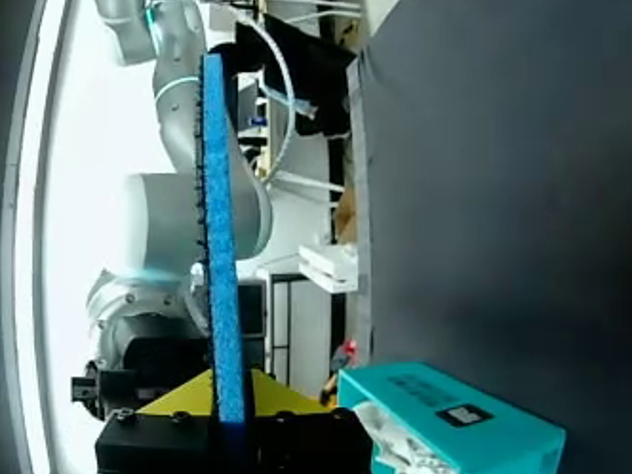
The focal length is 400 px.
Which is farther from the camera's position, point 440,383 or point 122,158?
point 122,158

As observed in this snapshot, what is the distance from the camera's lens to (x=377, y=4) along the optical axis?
244.4 centimetres

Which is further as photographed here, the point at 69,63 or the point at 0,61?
the point at 69,63

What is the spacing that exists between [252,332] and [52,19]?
123.35 inches

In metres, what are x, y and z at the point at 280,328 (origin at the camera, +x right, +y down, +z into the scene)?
(-0.262, 0.716, 3.095)

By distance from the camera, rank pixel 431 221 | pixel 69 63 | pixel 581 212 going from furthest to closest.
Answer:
pixel 69 63, pixel 431 221, pixel 581 212

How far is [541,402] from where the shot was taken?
372 millimetres

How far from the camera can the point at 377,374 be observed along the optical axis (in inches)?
23.60

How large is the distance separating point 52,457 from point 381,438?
359.8 cm

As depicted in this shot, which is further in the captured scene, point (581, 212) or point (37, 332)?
point (37, 332)

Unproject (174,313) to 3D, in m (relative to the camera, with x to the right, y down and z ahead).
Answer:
(-0.117, 0.065, 0.319)

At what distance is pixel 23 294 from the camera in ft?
7.839

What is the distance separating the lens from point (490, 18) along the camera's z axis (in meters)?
0.436

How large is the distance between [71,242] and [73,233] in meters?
0.079

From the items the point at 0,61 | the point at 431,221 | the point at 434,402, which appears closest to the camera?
the point at 434,402

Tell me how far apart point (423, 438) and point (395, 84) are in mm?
616

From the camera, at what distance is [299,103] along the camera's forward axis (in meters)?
2.204

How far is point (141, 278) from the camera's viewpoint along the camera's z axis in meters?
0.342

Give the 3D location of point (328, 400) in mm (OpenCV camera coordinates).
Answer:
(106, 989, 2311)

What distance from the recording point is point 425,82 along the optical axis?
62.5cm

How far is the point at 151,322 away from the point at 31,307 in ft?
9.924

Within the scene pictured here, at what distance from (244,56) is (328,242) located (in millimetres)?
1747

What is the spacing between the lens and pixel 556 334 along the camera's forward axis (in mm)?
367
